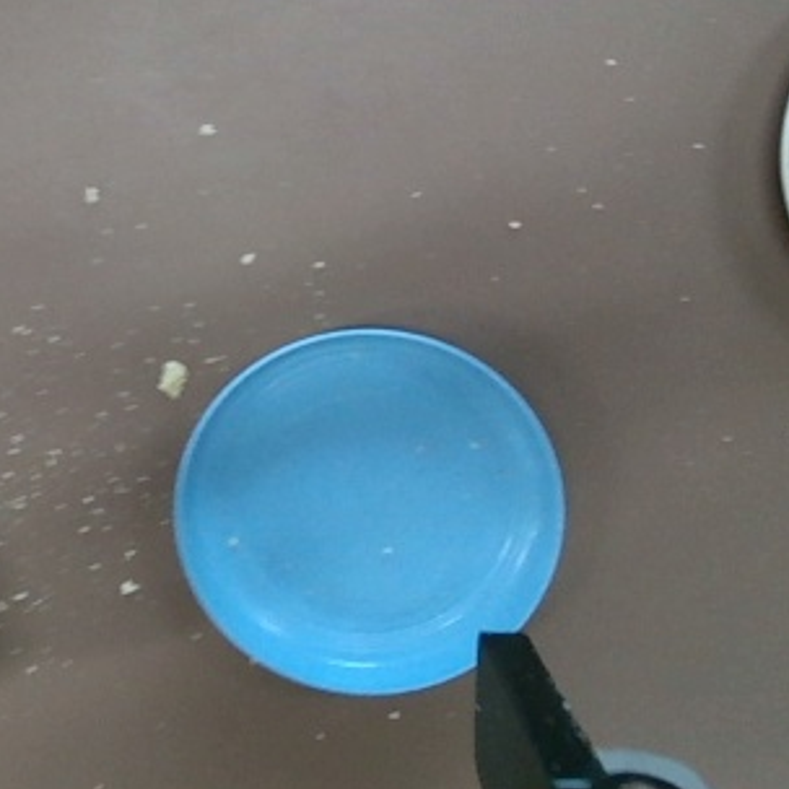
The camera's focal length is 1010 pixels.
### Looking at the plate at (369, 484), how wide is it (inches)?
7.9 inches

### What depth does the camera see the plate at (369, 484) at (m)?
0.532 meters

